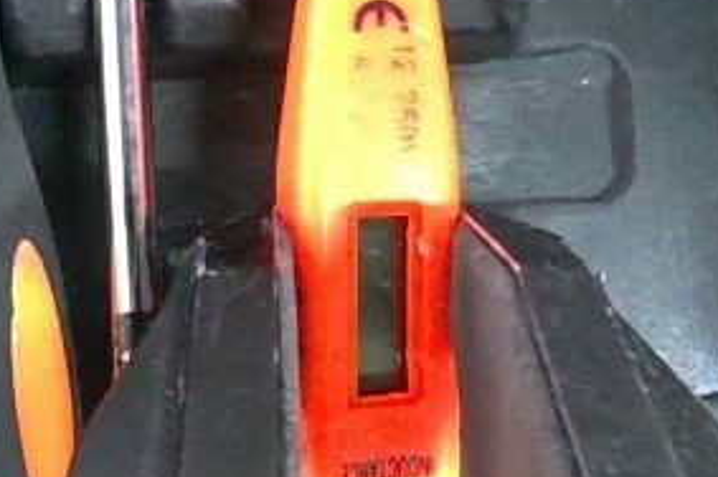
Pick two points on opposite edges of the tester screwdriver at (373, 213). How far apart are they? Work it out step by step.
Real span ≈ 1.7 cm
Opposite edges: (277, 213), (460, 213)
Span in the image = 460 - 277 = 183 px
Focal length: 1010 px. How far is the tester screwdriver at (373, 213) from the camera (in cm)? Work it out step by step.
Depth = focal length × real span / span in the image = 1010 × 1.7 / 183 = 9.4 cm
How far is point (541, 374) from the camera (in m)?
0.070
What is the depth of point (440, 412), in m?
0.095
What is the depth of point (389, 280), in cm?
9.3
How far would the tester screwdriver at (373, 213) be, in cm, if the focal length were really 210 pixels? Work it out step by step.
Depth = focal length × real span / span in the image = 210 × 1.7 / 183 = 2.0 cm
